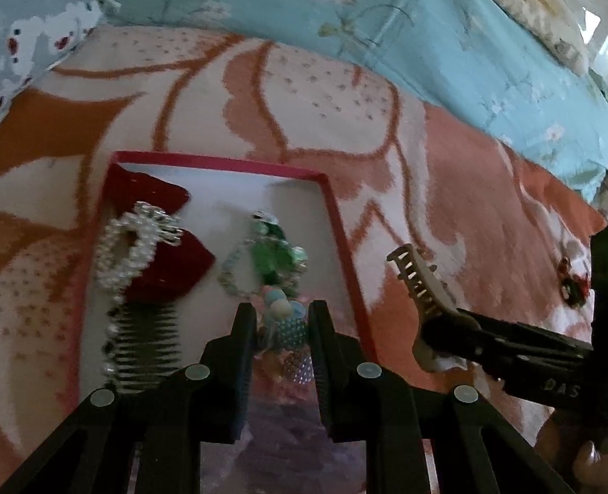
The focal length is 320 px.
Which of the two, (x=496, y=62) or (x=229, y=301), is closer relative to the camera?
(x=229, y=301)

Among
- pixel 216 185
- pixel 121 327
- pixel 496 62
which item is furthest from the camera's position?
pixel 496 62

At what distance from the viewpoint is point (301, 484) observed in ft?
0.574

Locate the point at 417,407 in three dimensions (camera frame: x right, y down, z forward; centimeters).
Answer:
(2.9, 4.1, 7.2)

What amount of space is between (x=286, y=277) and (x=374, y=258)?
3.83 inches

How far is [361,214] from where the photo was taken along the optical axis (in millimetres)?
347

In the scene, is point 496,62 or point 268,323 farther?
point 496,62

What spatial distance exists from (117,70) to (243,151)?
21.2 centimetres

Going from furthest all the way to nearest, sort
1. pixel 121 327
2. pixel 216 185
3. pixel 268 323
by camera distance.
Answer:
pixel 216 185 > pixel 121 327 > pixel 268 323

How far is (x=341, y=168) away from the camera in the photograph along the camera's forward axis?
376 millimetres

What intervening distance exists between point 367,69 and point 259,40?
16.9 centimetres

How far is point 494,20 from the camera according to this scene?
1.210 feet

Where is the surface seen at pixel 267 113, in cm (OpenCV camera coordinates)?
(-4.4, -16.8, 38.0)

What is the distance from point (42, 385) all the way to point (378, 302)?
29.6 cm

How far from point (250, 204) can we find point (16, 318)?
248mm

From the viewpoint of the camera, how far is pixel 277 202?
1.094 ft

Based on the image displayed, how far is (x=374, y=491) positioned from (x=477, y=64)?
0.601 m

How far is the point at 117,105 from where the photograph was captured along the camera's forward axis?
30.6cm

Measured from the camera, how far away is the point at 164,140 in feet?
1.032

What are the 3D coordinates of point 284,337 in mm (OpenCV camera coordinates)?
(-7, 33, 115)

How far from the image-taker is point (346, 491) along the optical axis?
176mm

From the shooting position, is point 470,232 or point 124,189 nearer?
point 124,189

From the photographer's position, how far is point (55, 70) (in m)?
0.292
